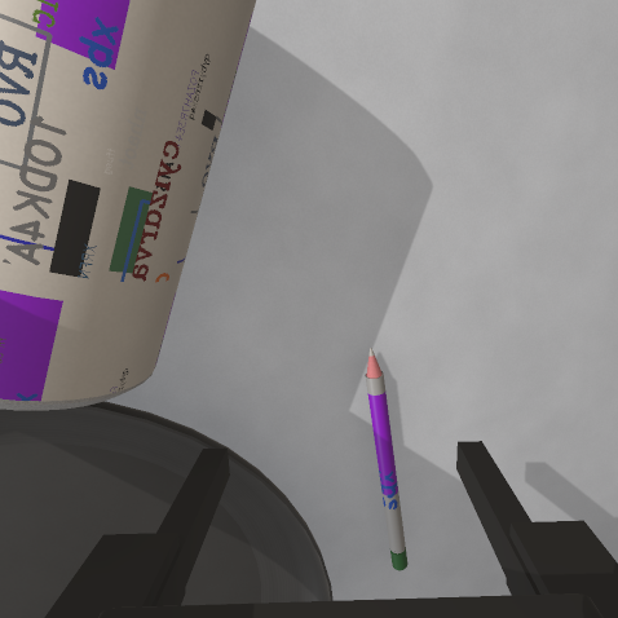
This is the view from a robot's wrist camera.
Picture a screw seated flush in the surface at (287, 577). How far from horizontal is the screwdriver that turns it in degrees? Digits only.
67

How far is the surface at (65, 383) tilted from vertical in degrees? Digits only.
62

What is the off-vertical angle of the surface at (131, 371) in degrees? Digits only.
31

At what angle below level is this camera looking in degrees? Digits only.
71

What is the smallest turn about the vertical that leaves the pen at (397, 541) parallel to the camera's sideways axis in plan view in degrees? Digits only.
80

